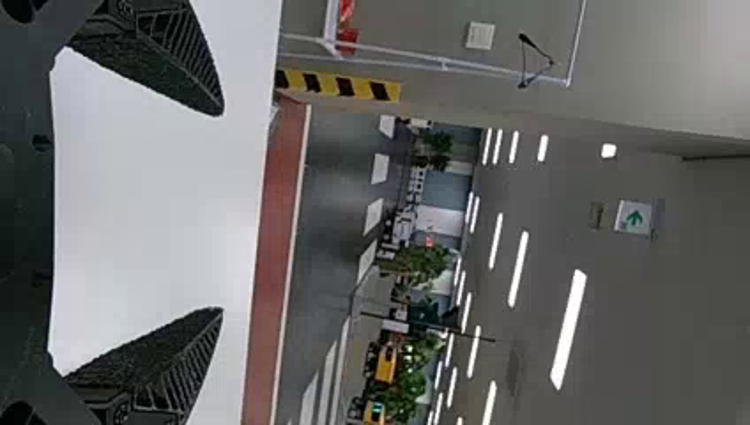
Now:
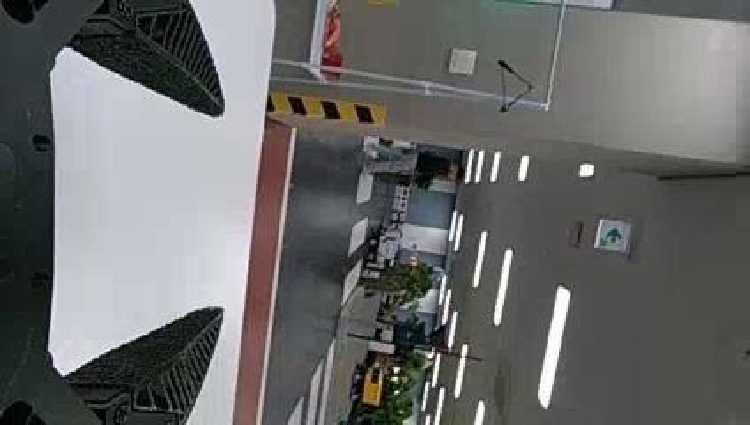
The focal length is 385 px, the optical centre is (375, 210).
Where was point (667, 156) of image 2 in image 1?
[695, 135]
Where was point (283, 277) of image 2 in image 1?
[298, 255]
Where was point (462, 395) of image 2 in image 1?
[475, 375]
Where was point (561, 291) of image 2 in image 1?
[578, 275]
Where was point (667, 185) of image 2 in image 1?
[694, 166]
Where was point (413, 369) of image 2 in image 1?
[426, 348]
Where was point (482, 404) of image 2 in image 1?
[494, 384]
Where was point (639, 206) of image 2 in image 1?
[662, 188]
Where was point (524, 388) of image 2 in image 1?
[536, 371]
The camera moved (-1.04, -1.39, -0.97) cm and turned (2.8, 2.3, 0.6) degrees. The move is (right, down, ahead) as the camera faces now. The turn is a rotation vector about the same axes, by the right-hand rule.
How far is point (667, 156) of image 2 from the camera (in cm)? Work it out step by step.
In image 1: (695, 135)
Lens distortion: small
Without the rotation = (695, 135) rotated by (-2.8, -2.3, -0.6) degrees = (667, 153)
Parallax in y = 153 − 156 = -3 px, too small to triangulate
Depth ≈ 193.4 cm
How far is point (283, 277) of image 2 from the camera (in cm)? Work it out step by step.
In image 1: (298, 255)
Lens distortion: small
Without the rotation = (298, 255) rotated by (-2.8, -2.3, -0.6) degrees = (282, 276)
Parallax in x = 282 − 283 = -1 px, too small to triangulate
Depth ≈ 354.8 cm
